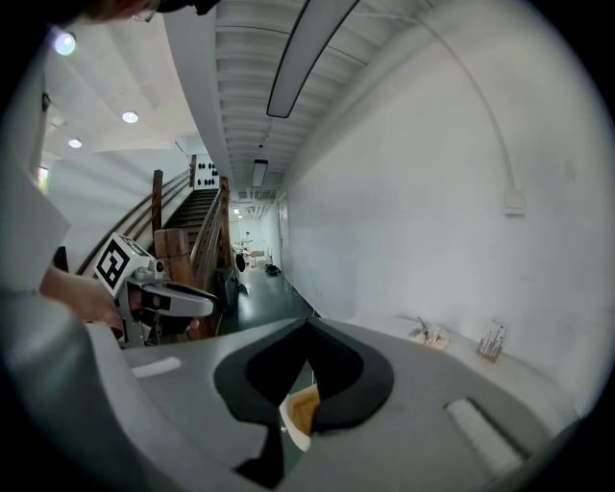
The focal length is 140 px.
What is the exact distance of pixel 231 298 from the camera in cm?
220.3

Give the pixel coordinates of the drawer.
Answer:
(301,413)

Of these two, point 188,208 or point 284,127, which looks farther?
point 188,208

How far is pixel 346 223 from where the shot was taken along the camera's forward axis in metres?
1.262

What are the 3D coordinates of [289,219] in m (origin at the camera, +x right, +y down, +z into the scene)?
(-0.335, -0.523, 3.058)

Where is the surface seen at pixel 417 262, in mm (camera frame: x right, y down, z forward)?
(606, 101, 670)

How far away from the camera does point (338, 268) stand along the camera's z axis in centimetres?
142.6

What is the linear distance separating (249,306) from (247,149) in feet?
9.076

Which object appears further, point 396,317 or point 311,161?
point 311,161

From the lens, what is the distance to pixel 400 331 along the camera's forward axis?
23.66 inches

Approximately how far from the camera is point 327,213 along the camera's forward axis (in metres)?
1.582

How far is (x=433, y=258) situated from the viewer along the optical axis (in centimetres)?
58.3

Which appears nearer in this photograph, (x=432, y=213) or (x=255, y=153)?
(x=432, y=213)

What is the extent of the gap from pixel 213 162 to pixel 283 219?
202.2 cm

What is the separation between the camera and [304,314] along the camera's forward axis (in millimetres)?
2138

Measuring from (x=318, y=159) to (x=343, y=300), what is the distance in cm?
163.9

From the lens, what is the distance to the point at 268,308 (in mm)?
2361

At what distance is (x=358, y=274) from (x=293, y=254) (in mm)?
1967
